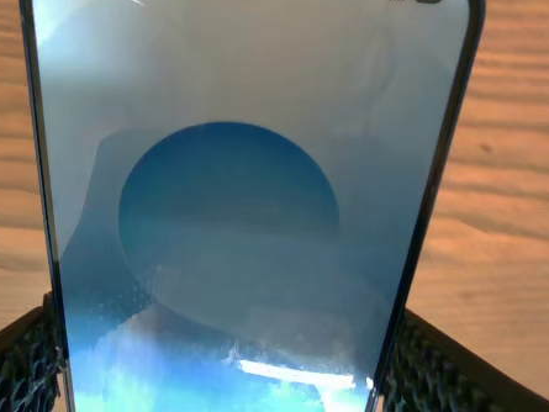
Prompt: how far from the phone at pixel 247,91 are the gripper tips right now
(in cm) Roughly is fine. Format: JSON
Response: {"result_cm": 6}

